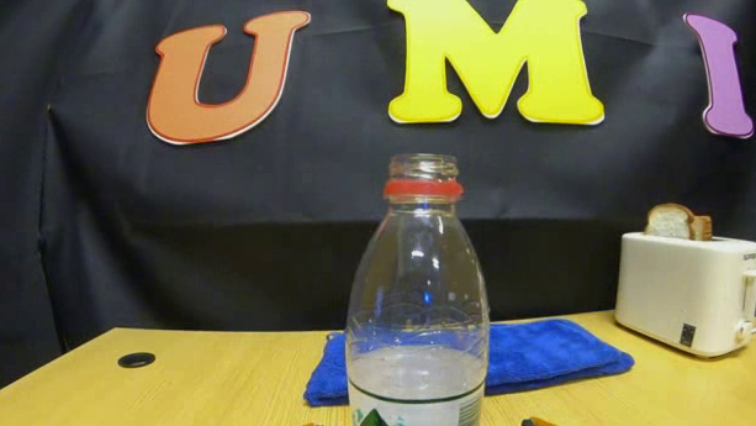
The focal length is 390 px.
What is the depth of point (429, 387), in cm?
13.1
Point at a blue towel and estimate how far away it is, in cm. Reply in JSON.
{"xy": [548, 352], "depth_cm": 38.3}
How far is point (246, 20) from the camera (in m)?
0.493
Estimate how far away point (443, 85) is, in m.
0.505
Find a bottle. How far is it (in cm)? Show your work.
Location: (416, 350)
Edges: (345, 350), (487, 350)
Span in the image = 487 - 345 = 142 px
Real span ≈ 5.2 cm
Depth = focal length · real span / span in the image = 390 · 5.2 / 142 = 14.3 cm
